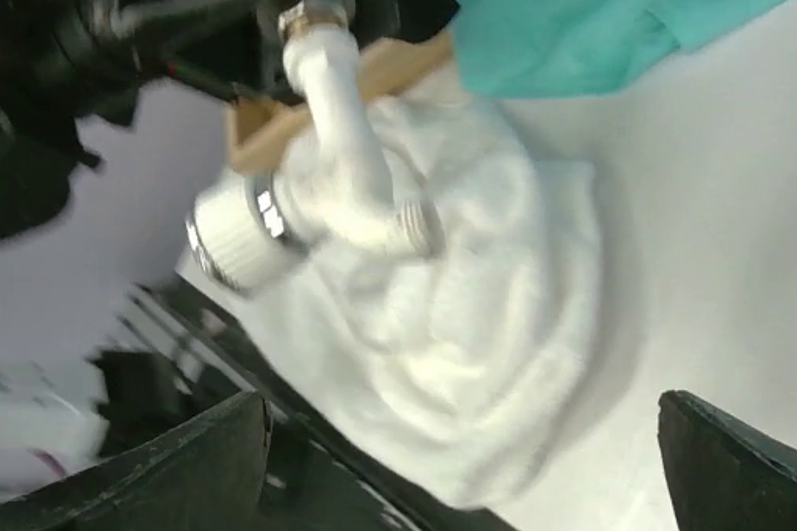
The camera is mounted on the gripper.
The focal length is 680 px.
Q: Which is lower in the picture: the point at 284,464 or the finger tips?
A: the point at 284,464
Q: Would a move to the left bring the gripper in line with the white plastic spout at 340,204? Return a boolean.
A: true
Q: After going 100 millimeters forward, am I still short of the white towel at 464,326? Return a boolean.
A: true
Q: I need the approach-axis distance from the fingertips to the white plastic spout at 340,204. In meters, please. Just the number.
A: 0.084
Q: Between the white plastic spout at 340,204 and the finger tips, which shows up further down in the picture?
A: the finger tips
